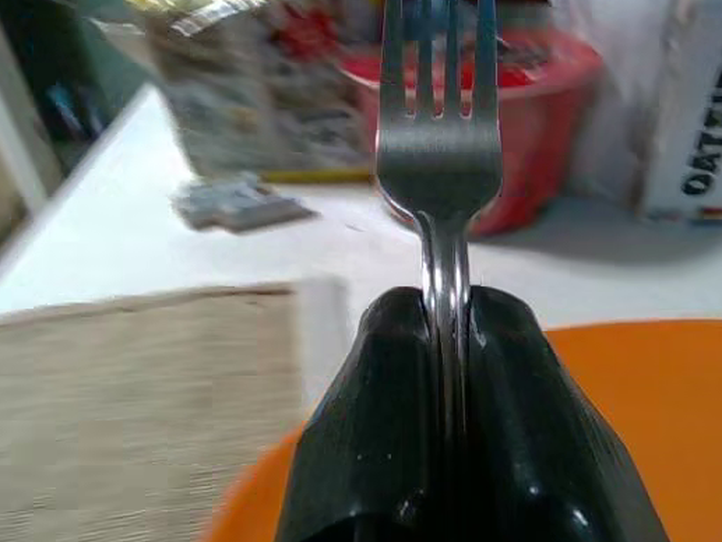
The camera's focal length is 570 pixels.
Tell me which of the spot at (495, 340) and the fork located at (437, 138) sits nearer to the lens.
spot at (495, 340)

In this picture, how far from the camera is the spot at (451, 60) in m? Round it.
0.13

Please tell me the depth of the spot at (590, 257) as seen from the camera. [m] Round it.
0.27

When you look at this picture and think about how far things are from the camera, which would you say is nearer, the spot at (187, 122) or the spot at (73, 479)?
spot at (73, 479)

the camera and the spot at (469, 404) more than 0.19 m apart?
no

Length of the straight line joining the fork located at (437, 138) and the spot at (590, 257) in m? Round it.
0.18

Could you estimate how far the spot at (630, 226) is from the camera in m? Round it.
0.29

